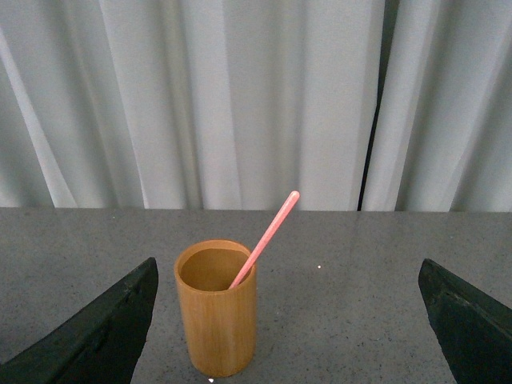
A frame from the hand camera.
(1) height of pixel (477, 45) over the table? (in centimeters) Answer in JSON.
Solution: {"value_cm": 30}
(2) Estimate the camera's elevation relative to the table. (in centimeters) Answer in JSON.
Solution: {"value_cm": 34}
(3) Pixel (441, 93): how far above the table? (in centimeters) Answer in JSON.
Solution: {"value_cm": 23}
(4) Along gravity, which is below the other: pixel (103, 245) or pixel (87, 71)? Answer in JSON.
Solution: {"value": "pixel (103, 245)"}
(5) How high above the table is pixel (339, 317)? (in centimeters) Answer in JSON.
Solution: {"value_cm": 0}
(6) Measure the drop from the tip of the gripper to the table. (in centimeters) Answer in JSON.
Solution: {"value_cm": 27}
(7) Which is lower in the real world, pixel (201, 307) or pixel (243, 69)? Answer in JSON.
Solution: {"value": "pixel (201, 307)"}
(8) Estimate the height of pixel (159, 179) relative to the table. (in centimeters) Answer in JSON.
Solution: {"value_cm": 7}
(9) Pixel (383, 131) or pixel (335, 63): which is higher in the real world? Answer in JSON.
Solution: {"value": "pixel (335, 63)"}
